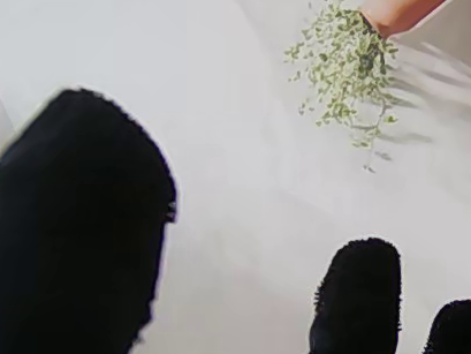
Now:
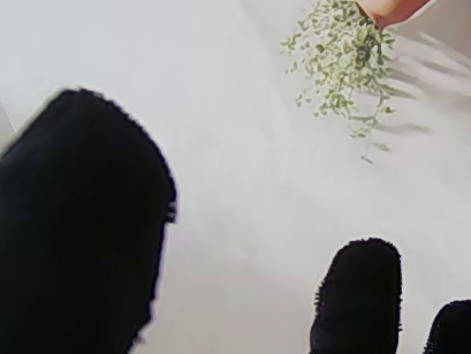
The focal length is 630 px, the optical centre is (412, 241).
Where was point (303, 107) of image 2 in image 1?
[305, 116]
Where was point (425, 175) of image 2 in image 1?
[427, 185]
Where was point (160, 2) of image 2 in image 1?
[164, 10]
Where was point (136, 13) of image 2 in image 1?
[140, 20]
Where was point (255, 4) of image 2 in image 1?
[258, 12]
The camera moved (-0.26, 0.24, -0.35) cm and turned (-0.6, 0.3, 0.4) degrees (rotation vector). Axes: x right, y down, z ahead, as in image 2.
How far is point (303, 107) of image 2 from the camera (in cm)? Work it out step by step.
Match in image 1: (305, 116)
Lens distortion: small
Corrected for the turn = (305, 116) rotated by (0.6, -0.3, -0.4) degrees = (300, 110)
Shift in x = 300 - 303 = -3 px, too small to triangulate
Depth by eye ≈ 73.6 cm
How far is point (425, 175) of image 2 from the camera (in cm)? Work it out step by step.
Match in image 1: (427, 185)
Lens distortion: small
Corrected for the turn = (427, 185) rotated by (0.6, -0.3, -0.4) degrees = (423, 178)
Shift in y = 178 - 175 = 3 px, too small to triangulate
Depth by eye ≈ 66.9 cm
